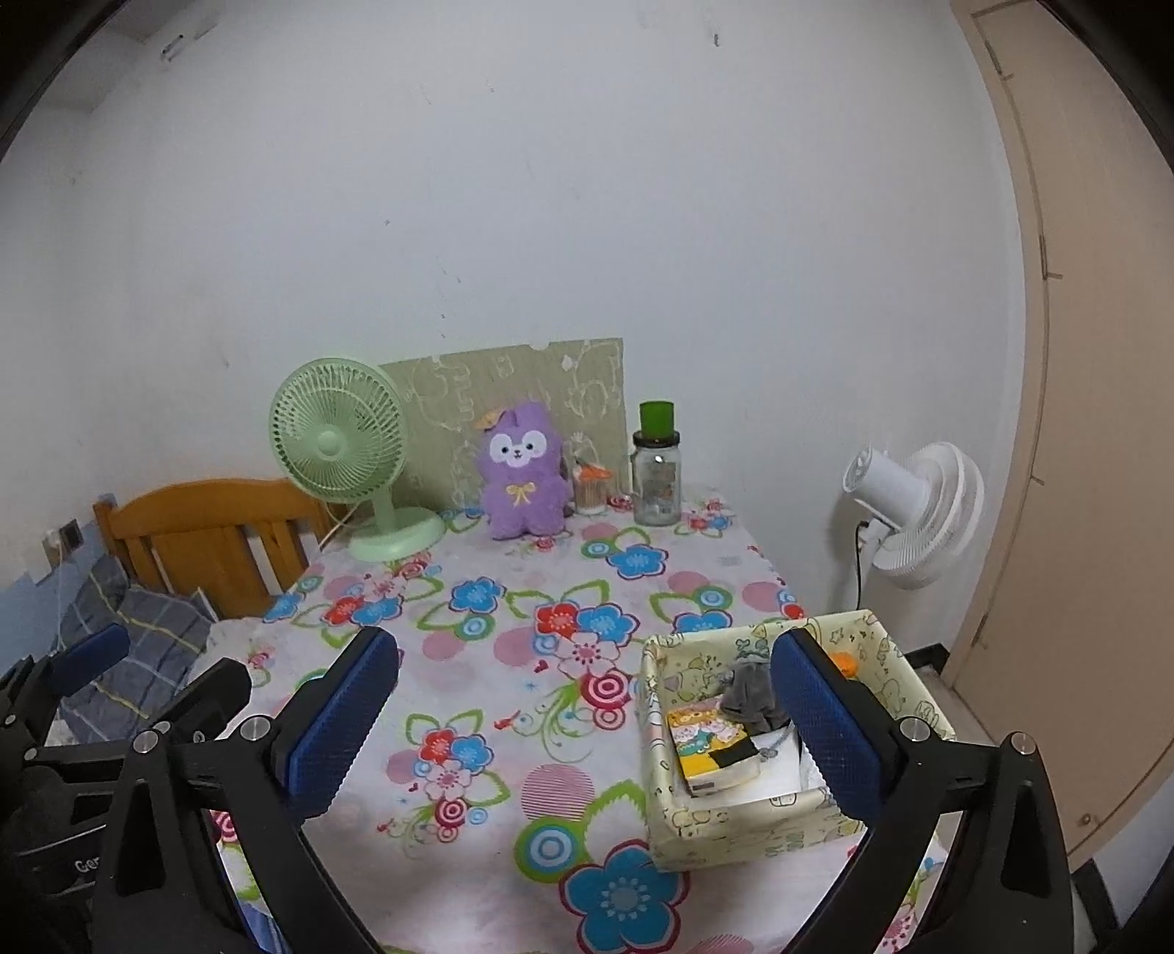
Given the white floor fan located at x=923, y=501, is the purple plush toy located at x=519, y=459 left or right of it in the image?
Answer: Left.
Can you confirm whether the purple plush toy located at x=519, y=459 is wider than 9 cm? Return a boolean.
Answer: True
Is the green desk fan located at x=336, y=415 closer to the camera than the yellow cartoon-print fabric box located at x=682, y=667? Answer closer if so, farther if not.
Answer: Farther.
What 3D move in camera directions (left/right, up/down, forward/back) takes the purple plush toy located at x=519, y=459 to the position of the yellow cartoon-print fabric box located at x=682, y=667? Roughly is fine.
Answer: 17 cm to the right / 19 cm down / 37 cm back.
